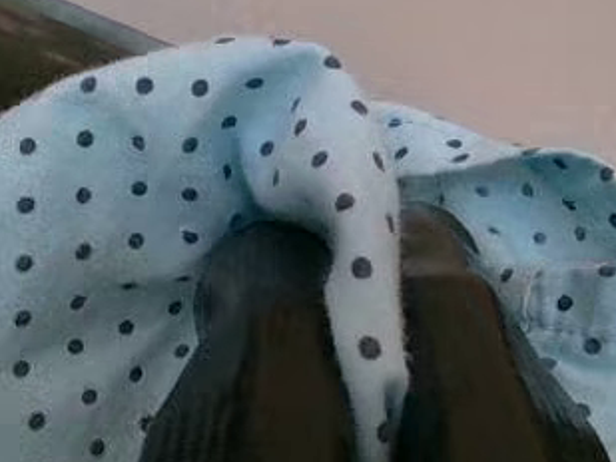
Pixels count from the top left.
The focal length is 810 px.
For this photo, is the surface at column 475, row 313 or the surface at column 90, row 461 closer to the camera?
the surface at column 475, row 313
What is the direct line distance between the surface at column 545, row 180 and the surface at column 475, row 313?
42 mm
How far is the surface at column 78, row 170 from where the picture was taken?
85 mm
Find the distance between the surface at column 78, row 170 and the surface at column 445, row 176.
45 mm
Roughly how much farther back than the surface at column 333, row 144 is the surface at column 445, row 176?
25 mm
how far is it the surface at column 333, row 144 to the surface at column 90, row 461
47 mm
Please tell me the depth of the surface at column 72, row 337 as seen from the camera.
90 mm
